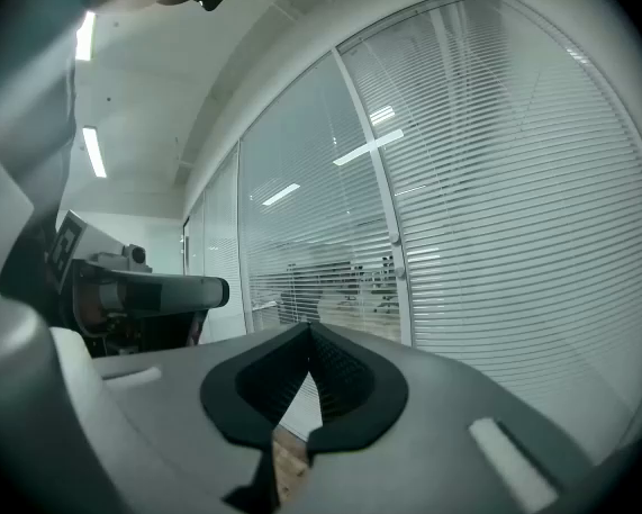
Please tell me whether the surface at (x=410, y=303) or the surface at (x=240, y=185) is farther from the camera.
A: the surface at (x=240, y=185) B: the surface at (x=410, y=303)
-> A
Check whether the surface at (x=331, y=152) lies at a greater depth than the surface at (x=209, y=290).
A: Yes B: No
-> A
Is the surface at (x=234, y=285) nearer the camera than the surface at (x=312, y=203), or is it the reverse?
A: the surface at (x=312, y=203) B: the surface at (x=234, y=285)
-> A
